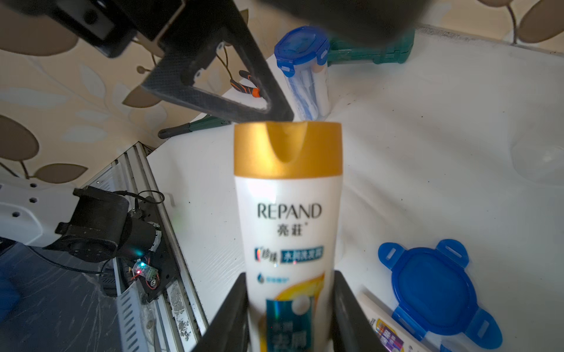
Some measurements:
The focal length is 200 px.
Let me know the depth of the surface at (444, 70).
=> 39.2 cm
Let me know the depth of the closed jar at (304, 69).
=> 31.3 cm
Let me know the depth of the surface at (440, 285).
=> 23.6 cm
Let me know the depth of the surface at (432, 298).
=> 23.3 cm
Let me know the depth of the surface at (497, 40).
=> 38.8 cm
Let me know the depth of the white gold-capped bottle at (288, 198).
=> 6.6 cm
